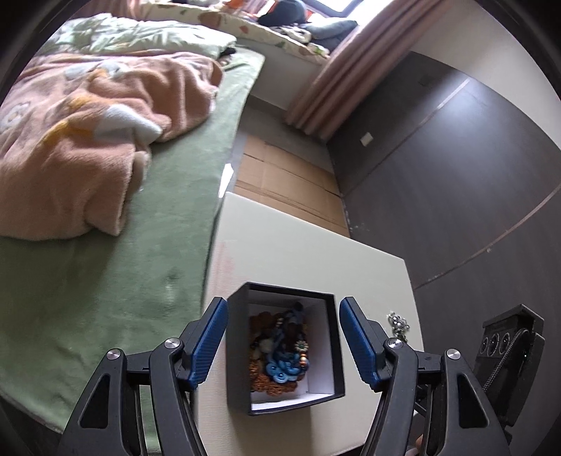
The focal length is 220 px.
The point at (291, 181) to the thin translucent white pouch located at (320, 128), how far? Not in the image.
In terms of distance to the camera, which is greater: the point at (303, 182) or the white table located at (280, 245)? The point at (303, 182).
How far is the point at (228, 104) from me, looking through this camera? 0.448 m.
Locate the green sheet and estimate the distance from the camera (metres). (122, 280), 0.170 m
